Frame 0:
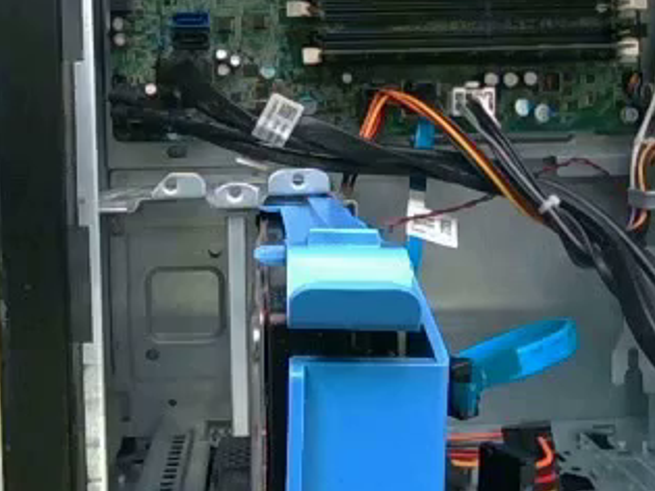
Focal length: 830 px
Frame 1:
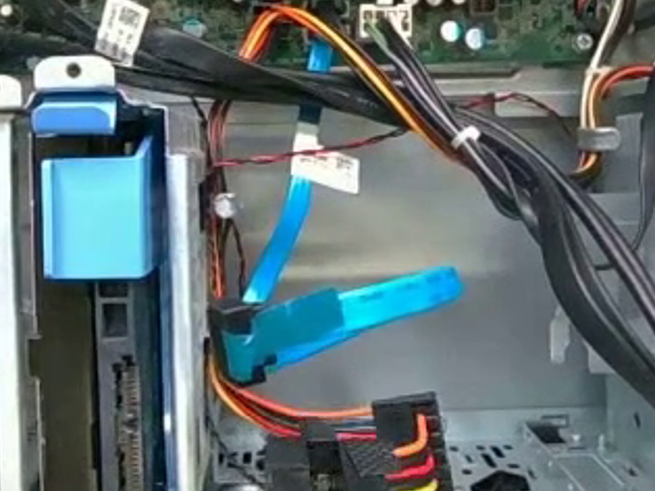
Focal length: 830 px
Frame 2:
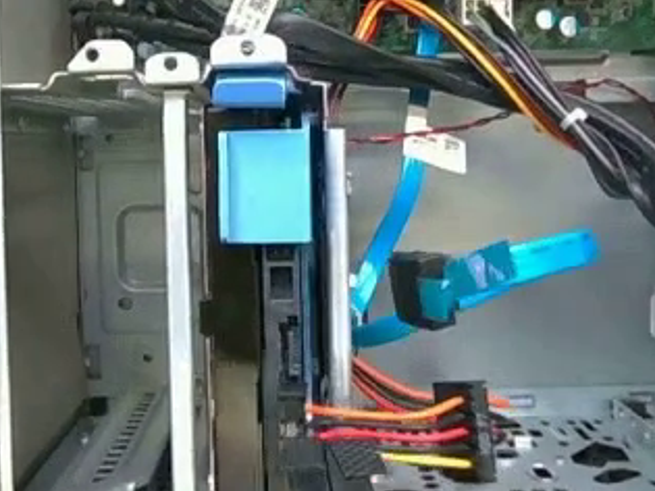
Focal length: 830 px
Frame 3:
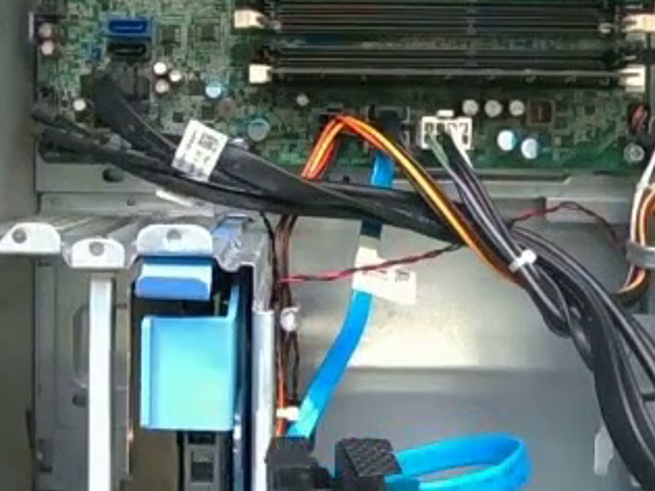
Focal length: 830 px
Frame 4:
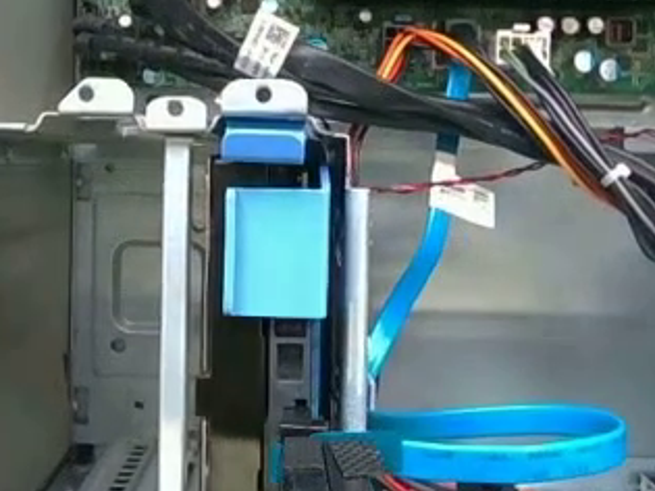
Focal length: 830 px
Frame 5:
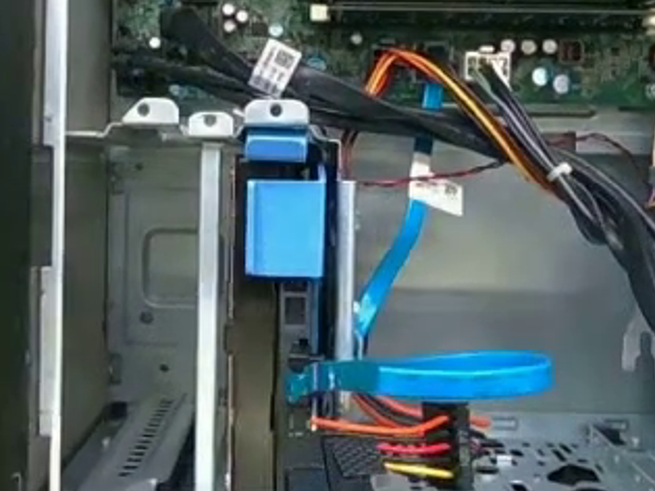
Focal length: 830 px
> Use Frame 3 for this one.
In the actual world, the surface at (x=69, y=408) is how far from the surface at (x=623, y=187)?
24.6 cm.
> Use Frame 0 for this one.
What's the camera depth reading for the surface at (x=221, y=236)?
38.9 cm.
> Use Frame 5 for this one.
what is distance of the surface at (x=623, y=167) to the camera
37.4 cm.
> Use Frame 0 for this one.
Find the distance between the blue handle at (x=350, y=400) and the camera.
11.1 cm.
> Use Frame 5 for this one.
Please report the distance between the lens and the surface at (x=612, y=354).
39.4 cm.
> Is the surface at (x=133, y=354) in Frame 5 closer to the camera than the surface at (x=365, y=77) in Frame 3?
Nope.
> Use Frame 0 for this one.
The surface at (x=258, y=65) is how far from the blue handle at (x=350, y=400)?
27.6 cm.
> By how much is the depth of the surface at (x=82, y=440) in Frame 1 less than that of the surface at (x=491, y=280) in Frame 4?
14.5 cm.
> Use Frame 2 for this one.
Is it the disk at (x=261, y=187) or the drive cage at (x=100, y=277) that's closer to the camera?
The disk.
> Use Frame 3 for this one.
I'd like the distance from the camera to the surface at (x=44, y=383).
34.7 cm.
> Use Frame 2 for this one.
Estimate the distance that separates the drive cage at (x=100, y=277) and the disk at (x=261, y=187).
17.6 cm.
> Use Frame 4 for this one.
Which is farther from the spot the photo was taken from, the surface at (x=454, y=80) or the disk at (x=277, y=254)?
The surface at (x=454, y=80).
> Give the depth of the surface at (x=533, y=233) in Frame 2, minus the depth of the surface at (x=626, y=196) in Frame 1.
7.4 cm.
